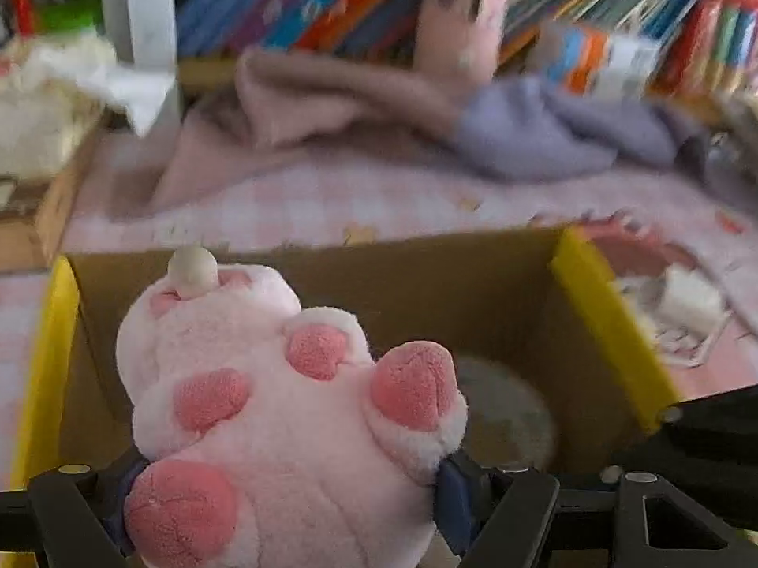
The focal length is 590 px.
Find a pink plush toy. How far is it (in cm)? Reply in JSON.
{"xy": [292, 453], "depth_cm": 11.3}
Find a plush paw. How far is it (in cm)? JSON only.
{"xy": [182, 506], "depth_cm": 9.9}
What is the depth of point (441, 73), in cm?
54.5
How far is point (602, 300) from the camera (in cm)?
23.3
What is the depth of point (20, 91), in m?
0.35
